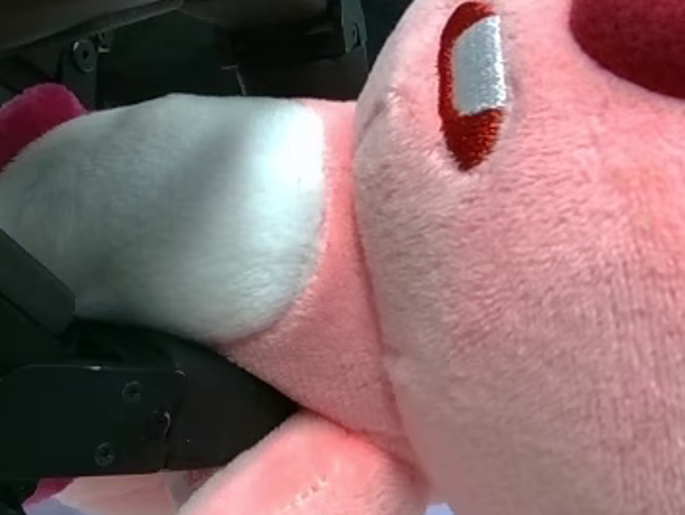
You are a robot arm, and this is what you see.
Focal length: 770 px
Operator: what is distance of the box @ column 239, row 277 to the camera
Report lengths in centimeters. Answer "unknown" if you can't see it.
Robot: unknown
Operator: What's the as-the-crow-flies distance from the spot at pixel column 660, row 490 to the spot at pixel column 91, row 429 (centimeters)?
Robot: 6.1 cm.
Operator: Locate a doll with one point. Answer "unknown" if you can't see it.
Robot: column 601, row 216
